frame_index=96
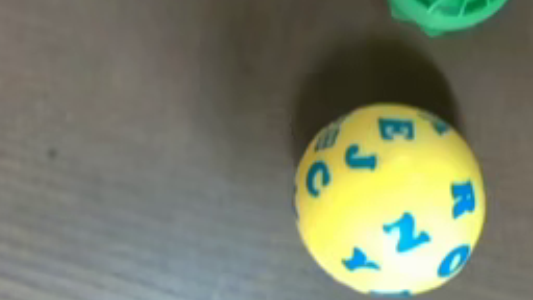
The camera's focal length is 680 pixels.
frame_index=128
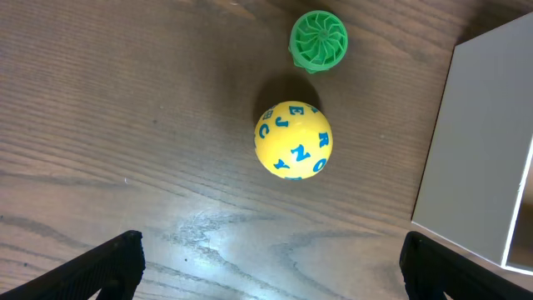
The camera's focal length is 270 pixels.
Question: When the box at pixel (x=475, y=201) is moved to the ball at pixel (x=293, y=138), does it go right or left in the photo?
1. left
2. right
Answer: 1

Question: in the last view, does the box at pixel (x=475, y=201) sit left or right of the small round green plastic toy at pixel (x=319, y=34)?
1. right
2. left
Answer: 1

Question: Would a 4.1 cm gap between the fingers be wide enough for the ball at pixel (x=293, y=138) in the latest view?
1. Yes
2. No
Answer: 2

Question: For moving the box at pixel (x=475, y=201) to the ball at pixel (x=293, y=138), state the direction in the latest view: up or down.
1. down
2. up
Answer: 2

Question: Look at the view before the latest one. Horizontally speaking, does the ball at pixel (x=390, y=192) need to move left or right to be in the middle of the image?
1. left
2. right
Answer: 1

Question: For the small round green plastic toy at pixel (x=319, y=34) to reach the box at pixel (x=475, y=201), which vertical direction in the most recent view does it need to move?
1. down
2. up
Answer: 1

